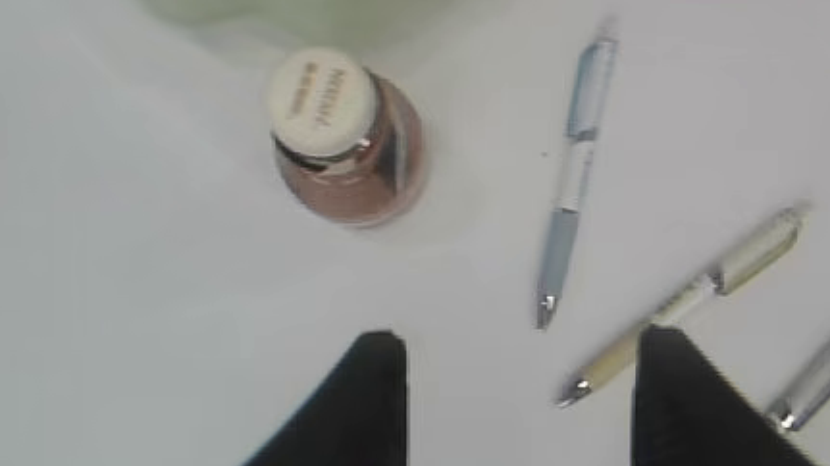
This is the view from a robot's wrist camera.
Would the gripper be moving toward the cream-barrelled pen at 773,239 if it shifted to the right? Return a boolean. -> true
If the gripper's fingertips can travel only 10 centimetres, is the silver pen at 597,60 within reach? Return a boolean. -> false
Determine whether the cream-barrelled pen at 773,239 is down or up from the silver pen at 597,60 in the image. -> down
